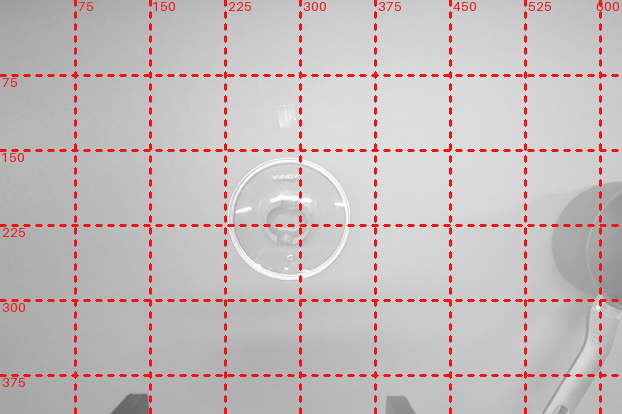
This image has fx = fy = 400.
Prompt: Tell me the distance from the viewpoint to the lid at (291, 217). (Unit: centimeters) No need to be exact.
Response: Depth: 53 cm.

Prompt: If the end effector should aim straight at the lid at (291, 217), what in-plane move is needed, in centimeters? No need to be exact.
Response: 1 cm to the right and 8 cm up, roughly.

